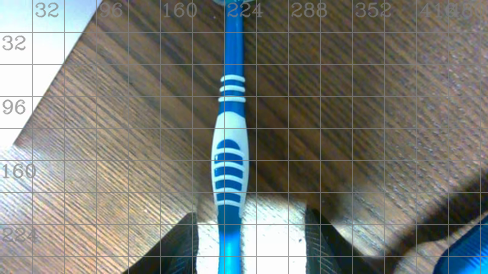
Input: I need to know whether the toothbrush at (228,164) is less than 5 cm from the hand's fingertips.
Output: yes
